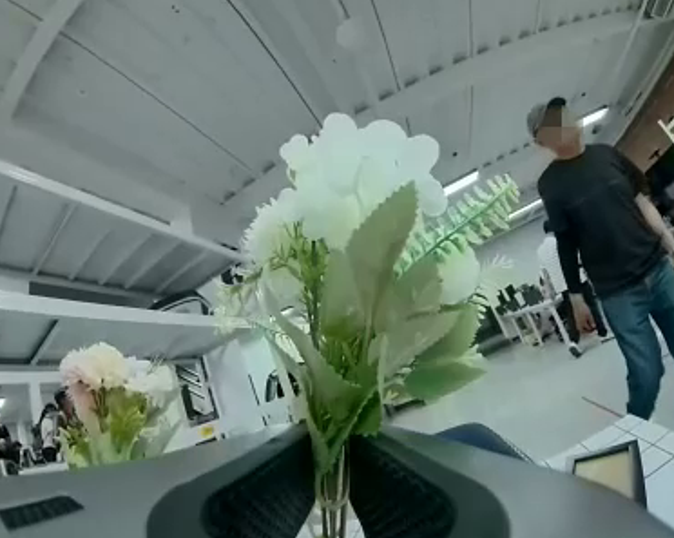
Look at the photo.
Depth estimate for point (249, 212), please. The depth is 256.4 centimeters.
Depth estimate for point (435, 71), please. The depth is 204.7 centimeters.
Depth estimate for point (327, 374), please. The depth is 9.1 centimeters.
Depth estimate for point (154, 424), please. The depth is 22.9 centimeters.
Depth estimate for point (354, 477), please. The depth is 8.9 centimeters.
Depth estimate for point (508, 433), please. The depth is 197.9 centimeters.
